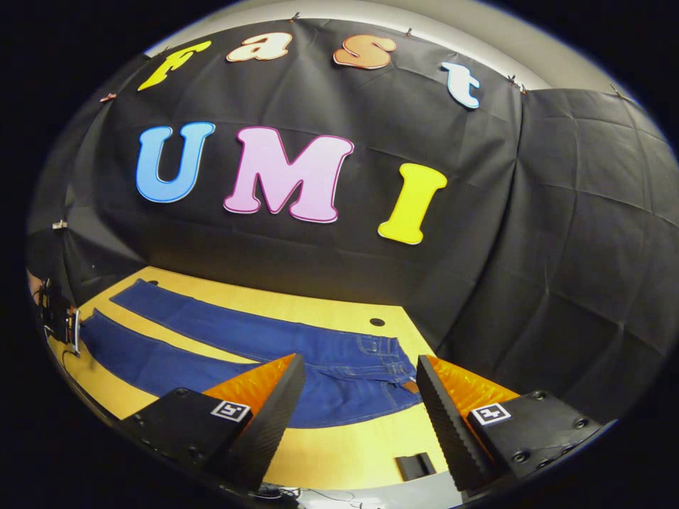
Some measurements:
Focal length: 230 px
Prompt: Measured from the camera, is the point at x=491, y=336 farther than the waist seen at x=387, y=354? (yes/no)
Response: yes

